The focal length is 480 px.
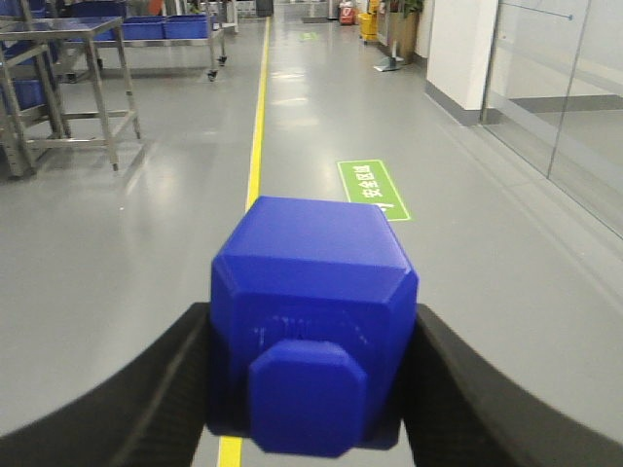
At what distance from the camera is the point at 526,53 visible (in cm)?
276.8

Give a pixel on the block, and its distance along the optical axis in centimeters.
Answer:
(311, 264), 11.0 centimeters

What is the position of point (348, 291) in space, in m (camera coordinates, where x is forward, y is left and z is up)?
(0.101, -0.008, -0.016)

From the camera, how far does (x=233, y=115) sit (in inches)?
147.63

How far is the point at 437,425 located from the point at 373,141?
10.310 feet

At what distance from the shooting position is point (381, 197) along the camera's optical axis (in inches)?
96.02

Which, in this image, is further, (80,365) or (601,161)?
(601,161)

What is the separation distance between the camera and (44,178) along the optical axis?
2.720 m

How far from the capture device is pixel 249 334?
0.101m

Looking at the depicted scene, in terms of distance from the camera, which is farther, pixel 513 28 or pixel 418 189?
pixel 513 28

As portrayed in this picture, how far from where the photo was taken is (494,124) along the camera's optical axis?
127.34 inches

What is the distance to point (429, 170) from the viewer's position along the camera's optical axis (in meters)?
2.731

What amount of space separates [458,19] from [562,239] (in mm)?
1982

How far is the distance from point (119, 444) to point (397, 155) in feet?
9.720

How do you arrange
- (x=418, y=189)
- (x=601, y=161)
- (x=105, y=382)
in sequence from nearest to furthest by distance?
(x=105, y=382) < (x=601, y=161) < (x=418, y=189)

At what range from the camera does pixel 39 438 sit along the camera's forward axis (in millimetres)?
66

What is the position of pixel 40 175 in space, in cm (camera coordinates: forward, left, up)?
(276.4, 155.1, 23.8)

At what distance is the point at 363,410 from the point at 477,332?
159.9 cm
